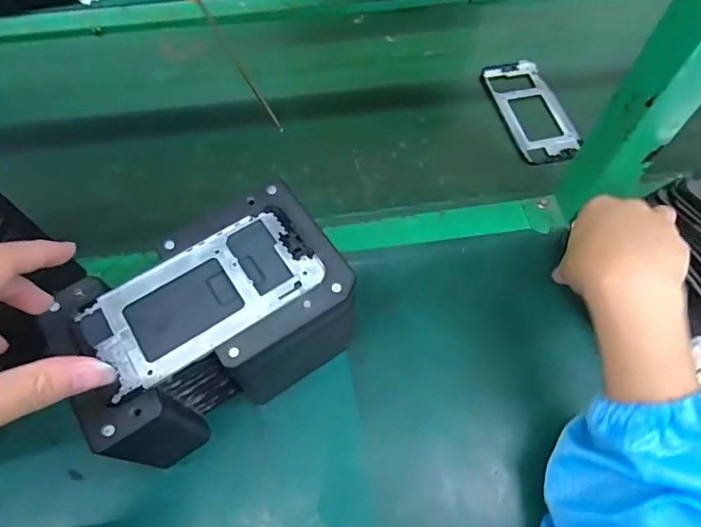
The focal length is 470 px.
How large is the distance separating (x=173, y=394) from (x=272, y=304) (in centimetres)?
9.3

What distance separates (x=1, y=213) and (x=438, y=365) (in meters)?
0.359

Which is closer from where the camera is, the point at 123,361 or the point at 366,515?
the point at 123,361

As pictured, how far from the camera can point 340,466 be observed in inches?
14.78

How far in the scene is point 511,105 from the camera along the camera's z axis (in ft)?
1.891

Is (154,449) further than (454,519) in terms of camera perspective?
No

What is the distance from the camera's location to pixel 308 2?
0.658 meters

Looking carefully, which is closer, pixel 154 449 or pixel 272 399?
pixel 154 449

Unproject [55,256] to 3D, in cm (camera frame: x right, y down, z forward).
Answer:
(-16.0, -0.4, 25.6)

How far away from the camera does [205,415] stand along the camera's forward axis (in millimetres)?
383

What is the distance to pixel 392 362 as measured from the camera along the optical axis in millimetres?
415

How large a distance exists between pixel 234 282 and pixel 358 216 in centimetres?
19.9

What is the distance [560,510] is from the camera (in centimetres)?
32.2

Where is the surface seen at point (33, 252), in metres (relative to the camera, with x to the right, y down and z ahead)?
(-0.162, -0.006, 0.242)

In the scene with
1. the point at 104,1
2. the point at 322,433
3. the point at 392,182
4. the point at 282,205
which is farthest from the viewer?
the point at 104,1

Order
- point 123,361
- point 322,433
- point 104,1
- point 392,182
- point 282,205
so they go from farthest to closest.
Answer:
point 104,1, point 392,182, point 322,433, point 282,205, point 123,361

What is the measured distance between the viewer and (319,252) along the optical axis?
33.0cm

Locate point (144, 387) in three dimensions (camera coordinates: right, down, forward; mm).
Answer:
(-125, 75, 287)

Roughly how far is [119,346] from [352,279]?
156 millimetres

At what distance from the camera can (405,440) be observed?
0.389 m

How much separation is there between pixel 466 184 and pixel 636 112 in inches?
7.40

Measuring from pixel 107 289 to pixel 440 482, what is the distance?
291mm

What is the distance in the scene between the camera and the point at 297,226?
33.7 centimetres
